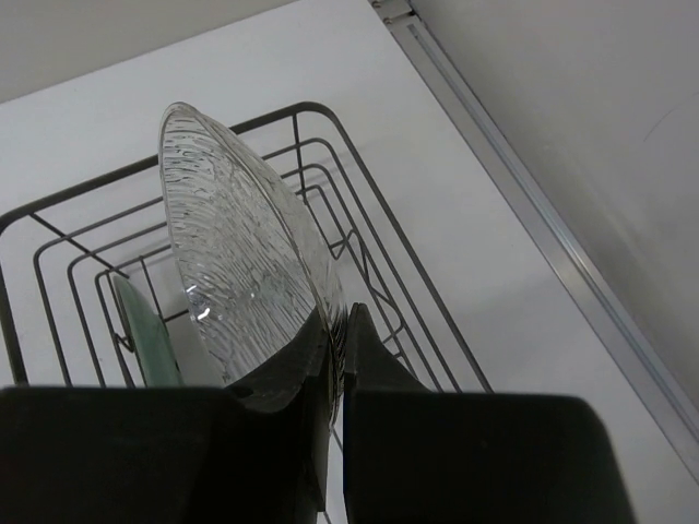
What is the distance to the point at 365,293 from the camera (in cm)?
38.8

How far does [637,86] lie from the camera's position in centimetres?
32.8

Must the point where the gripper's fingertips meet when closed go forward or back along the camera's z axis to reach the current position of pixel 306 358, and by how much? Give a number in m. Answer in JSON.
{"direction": "back", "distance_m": 0.055}

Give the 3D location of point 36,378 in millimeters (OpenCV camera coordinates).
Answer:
(-268, 99, 351)

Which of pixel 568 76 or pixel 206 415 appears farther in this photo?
pixel 568 76

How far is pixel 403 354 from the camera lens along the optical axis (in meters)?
0.371

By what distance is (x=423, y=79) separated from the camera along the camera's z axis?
47.5 cm

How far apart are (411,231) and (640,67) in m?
0.221

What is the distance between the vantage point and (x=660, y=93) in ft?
1.035

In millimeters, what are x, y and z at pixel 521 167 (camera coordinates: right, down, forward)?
(173, -98, 457)

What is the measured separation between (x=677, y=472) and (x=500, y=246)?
0.237 m

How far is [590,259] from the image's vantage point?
16.95 inches

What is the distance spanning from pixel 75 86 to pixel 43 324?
0.822ft

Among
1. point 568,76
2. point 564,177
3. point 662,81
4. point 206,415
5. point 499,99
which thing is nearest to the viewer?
point 206,415

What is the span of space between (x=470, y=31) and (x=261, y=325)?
434 millimetres

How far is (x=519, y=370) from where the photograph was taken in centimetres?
37.3

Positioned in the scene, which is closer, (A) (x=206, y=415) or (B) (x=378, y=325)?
(A) (x=206, y=415)

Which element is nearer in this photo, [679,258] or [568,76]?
[679,258]

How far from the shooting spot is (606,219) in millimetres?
413

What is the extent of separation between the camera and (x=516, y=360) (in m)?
0.376

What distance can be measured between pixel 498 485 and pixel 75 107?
0.533 meters

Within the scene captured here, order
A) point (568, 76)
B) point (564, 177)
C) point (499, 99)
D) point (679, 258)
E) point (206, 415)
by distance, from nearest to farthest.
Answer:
point (206, 415) → point (679, 258) → point (568, 76) → point (564, 177) → point (499, 99)

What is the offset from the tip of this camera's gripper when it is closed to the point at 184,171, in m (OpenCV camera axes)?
(-0.073, -0.058, 0.043)

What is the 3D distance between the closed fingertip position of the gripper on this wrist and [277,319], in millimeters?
48

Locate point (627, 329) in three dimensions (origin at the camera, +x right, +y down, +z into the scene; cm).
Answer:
(25.1, 6.6, 39.8)

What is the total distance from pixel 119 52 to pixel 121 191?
160mm

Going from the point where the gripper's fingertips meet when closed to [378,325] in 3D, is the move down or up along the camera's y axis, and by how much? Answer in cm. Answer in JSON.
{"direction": "down", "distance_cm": 4.0}
